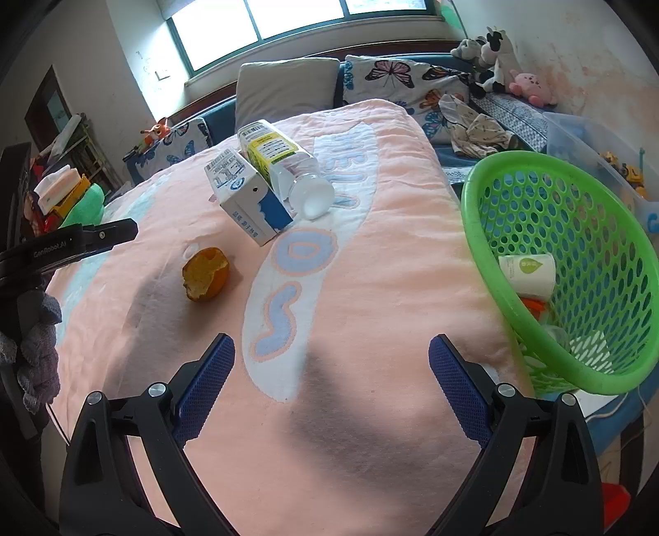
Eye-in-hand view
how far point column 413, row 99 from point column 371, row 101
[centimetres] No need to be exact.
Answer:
It comes to 65cm.
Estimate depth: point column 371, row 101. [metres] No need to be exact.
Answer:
0.44m, roughly.
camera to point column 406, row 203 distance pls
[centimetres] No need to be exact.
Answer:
Its depth is about 22cm.
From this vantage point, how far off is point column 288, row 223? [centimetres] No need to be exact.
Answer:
24cm.
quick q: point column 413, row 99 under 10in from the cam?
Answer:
no
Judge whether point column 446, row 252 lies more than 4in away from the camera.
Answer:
yes
